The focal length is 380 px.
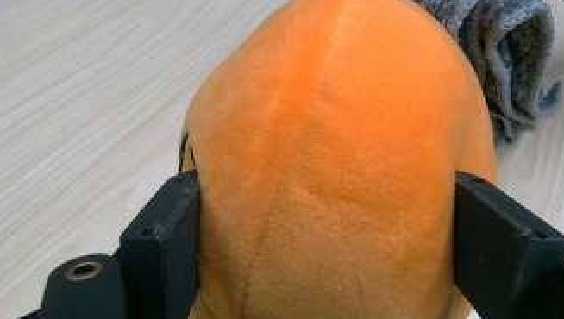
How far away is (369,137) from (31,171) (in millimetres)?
215

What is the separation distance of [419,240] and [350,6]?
0.176ft

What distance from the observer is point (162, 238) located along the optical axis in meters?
0.064

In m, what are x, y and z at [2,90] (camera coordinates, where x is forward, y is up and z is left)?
(0.261, 0.047, 0.192)

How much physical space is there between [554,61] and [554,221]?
0.158 m

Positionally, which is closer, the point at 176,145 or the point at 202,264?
the point at 202,264

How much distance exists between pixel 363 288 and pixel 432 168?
0.028m

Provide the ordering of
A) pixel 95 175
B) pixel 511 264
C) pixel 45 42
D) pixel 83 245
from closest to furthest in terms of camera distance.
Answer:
pixel 511 264
pixel 83 245
pixel 95 175
pixel 45 42

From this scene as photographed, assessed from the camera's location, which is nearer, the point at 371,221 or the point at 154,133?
the point at 371,221

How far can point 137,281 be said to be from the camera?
0.214 feet

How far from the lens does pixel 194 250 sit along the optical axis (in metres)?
0.079

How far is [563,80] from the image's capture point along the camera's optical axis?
0.270 metres

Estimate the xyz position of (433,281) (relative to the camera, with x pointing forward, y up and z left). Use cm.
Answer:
(7.7, -2.6, -3.2)

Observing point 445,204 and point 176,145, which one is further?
point 176,145

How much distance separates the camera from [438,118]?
7.9cm

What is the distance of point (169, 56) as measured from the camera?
0.941 ft

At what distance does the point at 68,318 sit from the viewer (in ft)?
0.173

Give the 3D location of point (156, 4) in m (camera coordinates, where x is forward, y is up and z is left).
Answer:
(0.338, 0.138, 0.112)

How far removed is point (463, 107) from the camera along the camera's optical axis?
0.285ft

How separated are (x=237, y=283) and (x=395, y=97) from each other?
0.049 metres

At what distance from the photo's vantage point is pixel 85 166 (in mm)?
218

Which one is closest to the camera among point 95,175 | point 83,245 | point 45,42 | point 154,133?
point 83,245

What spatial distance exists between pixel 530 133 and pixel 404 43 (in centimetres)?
20.1
